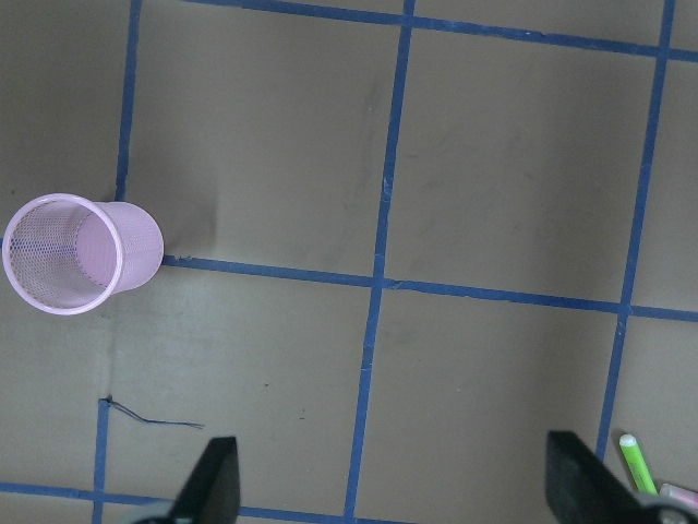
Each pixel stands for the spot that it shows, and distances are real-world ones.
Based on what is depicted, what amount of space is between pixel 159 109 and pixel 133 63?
0.152 ft

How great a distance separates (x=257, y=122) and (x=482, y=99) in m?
0.207

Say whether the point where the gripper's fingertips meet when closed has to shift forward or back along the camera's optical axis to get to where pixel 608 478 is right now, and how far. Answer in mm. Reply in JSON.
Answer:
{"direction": "back", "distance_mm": 44}

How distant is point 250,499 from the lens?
0.500 meters

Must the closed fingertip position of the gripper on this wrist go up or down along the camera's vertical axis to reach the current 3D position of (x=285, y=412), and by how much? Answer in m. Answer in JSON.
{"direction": "down", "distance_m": 0.088}

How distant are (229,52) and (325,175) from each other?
139mm

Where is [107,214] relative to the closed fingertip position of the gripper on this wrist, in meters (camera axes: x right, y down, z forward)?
(-0.194, -0.093, 0.218)

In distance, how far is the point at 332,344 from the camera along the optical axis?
1.595ft

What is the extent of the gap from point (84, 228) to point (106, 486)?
0.253m

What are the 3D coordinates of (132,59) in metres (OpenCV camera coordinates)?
(-0.198, -0.183, 0.458)

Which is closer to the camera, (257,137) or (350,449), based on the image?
(257,137)

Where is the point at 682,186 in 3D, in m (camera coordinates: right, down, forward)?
(0.312, -0.072, 0.476)

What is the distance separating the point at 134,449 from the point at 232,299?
0.177 m

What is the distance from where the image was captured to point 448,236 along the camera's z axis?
478 millimetres

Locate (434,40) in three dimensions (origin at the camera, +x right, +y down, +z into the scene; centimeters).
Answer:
(7.6, -20.1, 46.0)

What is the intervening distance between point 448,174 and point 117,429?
0.401m

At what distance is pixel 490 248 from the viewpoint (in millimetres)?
480

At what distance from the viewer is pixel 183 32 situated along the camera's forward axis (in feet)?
1.496

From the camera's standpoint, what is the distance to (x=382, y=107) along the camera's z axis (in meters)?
0.465

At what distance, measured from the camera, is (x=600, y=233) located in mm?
479

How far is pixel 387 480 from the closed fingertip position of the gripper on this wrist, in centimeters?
37.5

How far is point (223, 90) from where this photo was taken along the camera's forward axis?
1.514 feet

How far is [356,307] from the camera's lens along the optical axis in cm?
48.3
